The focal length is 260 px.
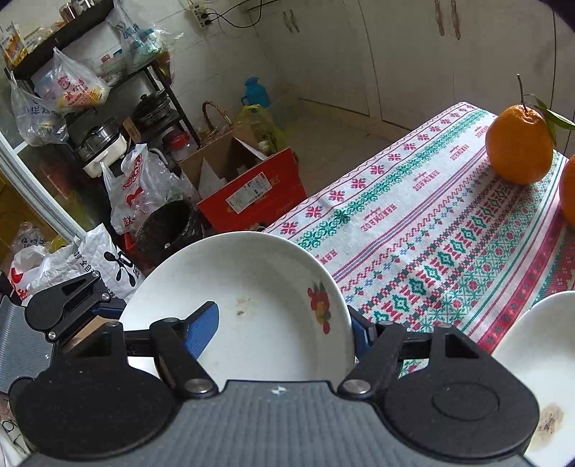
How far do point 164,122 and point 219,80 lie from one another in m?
0.486

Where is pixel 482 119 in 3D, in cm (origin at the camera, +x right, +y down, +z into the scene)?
(27.8, -17.3, 25.3)

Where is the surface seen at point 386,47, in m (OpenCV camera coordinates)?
(0.424, -0.778, 0.767)

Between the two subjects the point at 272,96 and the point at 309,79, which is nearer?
the point at 309,79

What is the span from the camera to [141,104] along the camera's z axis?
3.639 ft

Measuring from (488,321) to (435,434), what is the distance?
0.506ft

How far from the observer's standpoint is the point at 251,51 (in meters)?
1.346

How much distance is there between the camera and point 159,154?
1.178m

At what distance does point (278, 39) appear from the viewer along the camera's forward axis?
3.950ft

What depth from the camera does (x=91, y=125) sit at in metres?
1.093

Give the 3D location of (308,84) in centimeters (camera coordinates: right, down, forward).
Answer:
(17.8, -94.0, 134.8)

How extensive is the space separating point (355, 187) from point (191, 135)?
122.7 cm

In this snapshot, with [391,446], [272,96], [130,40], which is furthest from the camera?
[272,96]

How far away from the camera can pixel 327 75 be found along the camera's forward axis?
116.9cm

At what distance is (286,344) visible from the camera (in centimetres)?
14.3

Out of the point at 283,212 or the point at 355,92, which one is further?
the point at 355,92

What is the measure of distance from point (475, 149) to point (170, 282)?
336 millimetres

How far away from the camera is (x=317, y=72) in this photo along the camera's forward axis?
3.949ft

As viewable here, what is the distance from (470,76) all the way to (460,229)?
826mm

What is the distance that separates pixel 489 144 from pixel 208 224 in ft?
2.612

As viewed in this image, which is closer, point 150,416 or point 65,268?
point 150,416

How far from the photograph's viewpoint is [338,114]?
4.334 ft

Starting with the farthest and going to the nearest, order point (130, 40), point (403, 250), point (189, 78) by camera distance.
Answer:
point (189, 78), point (130, 40), point (403, 250)
